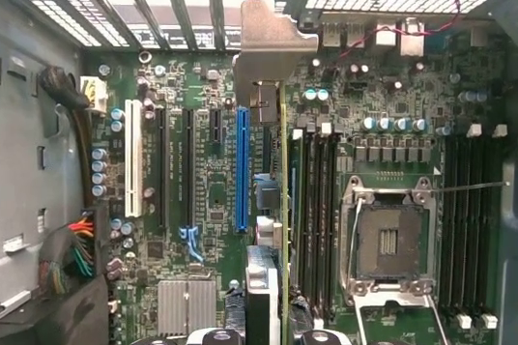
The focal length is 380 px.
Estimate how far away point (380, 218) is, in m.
0.30
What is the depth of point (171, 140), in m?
0.29
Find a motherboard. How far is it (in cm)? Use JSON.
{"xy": [393, 134], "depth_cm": 29.6}
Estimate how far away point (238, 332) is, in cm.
11.2
